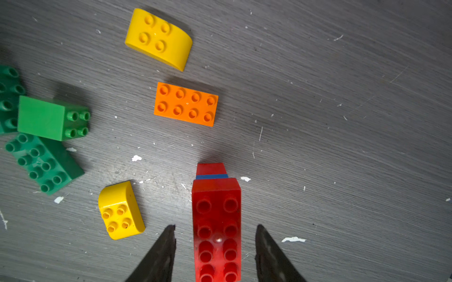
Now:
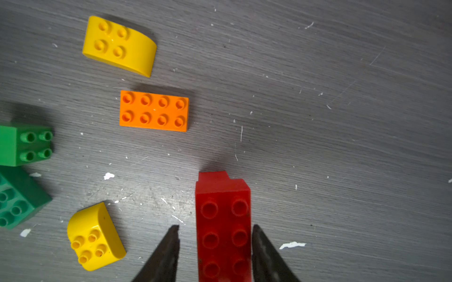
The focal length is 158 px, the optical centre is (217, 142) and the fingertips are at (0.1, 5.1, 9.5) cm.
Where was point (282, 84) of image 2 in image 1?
[304, 92]
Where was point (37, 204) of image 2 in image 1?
[73, 176]
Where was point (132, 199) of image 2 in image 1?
[155, 181]
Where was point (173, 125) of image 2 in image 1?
[202, 119]
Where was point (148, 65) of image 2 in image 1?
[184, 60]
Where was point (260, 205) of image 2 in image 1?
[269, 200]
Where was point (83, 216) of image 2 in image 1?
[112, 191]
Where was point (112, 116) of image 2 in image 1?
[145, 104]
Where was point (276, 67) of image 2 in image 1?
[301, 74]
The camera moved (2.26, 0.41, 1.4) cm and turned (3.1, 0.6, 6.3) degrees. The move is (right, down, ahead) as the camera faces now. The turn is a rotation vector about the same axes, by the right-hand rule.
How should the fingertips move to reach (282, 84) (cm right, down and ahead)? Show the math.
Match in image 1: (304, 92)
Lens distortion: small, but non-square pixels can throw off triangulation
Depth ≈ 17.4 cm
Right of the camera ≈ 7.1 cm
Down from the camera ≈ -5.9 cm
Offset = (right, down, depth) − fingertips = (7.1, -5.9, 17.4) − (0.1, 5.1, 9.5) = (7.0, -11.0, 7.9) cm
Would closing now pinch that exact spot? no
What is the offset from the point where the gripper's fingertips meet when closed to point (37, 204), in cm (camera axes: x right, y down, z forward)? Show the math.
Match in image 1: (73, 176)
Lens distortion: small
Without the rotation = (73, 176) rotated by (-3.1, -0.6, -6.3) degrees = (73, 202)
Disparity in x = 73 − 37 = 36 px
Pixels from centre = 73 − 217 = -144 px
Depth = (focal length × move right − pixels from centre × move ahead) ÷ disparity = (158 × 2.26 − (-144) × 1.4) ÷ 36 = (357.08 − (-201.6)) ÷ 36 = 558.68 ÷ 36 = 15.5 cm
Right of the camera ≈ -17.7 cm
Down from the camera ≈ 5.7 cm
Offset = (right, down, depth) − fingertips = (-17.7, 5.7, 15.5) − (0.1, 5.1, 9.5) = (-17.8, 0.6, 6.0) cm
Would closing now pinch that exact spot? no
